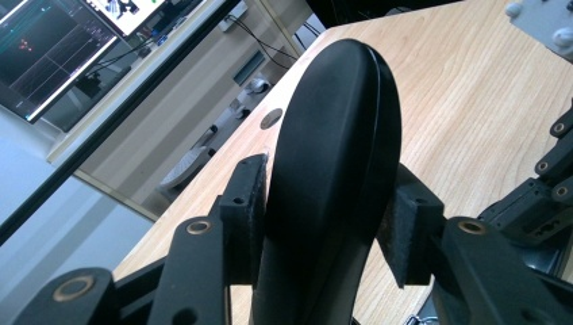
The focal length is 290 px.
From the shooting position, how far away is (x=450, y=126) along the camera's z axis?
27.8 centimetres

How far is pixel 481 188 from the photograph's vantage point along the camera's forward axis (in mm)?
226

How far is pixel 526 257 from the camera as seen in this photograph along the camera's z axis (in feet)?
0.568

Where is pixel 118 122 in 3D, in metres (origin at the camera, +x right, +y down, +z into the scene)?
(-0.579, -0.136, 1.001)

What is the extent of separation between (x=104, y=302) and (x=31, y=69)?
1856 millimetres

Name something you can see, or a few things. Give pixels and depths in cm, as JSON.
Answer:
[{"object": "monitor", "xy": [54, 46], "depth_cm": 142.2}]

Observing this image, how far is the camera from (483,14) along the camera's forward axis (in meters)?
0.348

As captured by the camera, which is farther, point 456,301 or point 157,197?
point 157,197

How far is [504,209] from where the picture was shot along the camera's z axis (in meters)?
0.171

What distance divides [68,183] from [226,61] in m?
0.891

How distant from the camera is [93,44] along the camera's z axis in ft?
4.944

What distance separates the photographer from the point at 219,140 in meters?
2.064

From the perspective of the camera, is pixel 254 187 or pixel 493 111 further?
pixel 493 111

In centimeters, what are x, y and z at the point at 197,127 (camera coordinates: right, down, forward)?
(-46.1, -17.7, 151.8)

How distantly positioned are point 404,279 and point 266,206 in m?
0.045

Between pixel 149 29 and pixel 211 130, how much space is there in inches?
31.79

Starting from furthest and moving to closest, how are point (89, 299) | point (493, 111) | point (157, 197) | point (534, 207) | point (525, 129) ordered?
point (157, 197) > point (493, 111) > point (525, 129) > point (534, 207) > point (89, 299)

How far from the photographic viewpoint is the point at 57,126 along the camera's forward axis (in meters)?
1.690
